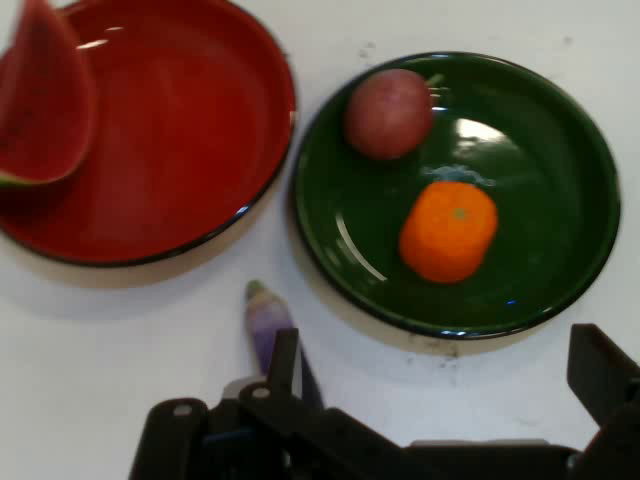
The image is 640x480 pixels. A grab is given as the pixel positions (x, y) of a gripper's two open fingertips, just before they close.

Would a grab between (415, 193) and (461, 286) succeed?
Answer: Yes

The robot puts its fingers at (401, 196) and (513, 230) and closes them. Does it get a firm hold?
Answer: Yes

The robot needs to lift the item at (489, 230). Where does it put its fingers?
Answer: [[392, 216], [501, 257]]

